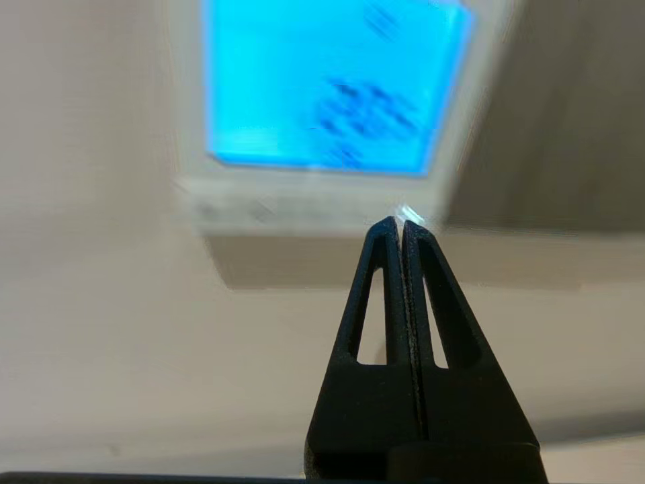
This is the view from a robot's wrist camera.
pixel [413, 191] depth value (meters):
0.148
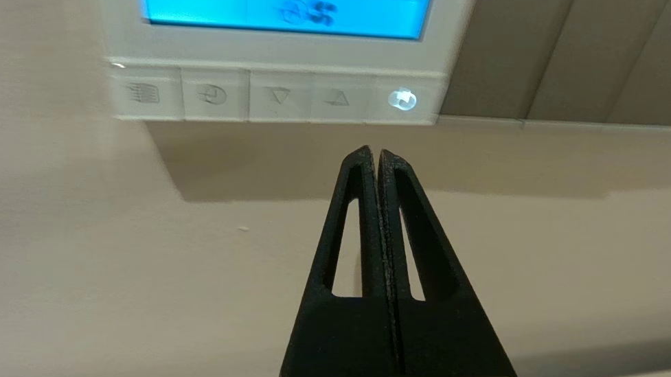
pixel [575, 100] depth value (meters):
0.137
